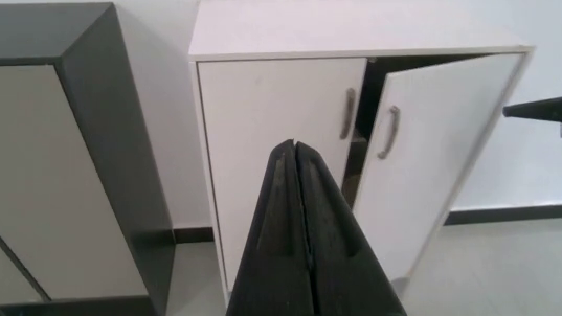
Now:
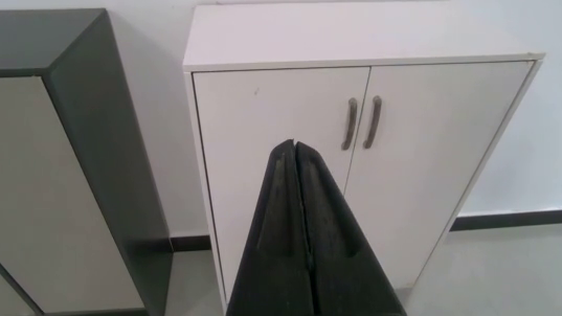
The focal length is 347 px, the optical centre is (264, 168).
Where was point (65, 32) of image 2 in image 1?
[75, 25]
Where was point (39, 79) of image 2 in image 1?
[51, 67]
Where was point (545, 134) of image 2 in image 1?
[541, 129]
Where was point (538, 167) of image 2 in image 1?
[534, 163]
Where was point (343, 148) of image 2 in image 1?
[341, 137]
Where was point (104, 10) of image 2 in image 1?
[111, 4]
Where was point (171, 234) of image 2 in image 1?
[173, 226]
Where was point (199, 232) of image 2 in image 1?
[202, 224]
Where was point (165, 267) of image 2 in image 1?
[168, 258]
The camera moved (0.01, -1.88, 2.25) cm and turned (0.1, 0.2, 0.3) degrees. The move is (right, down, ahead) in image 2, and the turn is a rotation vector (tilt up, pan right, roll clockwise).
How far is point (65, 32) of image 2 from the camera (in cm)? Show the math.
Same point in image 1: (75, 25)
Lens distortion: small
Corrected for the turn = (75, 25) rotated by (-0.1, -0.2, -0.3) degrees = (73, 26)
Parallax in x = 73 - 65 = 8 px, too small to triangulate
Estimated depth ≈ 55.1 cm
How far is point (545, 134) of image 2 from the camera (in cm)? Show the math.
Same point in image 1: (541, 129)
Lens distortion: small
Corrected for the turn = (541, 129) rotated by (-0.1, -0.2, -0.3) degrees = (539, 128)
Parallax in x = 539 - 545 = -6 px, too small to triangulate
Estimated depth ≈ 98.7 cm
